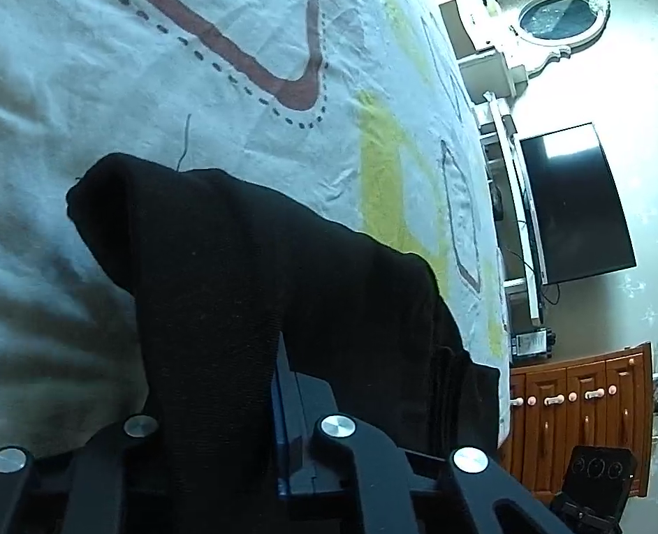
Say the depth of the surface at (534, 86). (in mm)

2479 mm

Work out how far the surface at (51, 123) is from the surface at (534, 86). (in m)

3.030 m

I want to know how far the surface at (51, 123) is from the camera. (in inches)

4.1 in

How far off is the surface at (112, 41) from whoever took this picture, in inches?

5.1 in

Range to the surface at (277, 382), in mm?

100 mm

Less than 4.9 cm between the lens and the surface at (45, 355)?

no

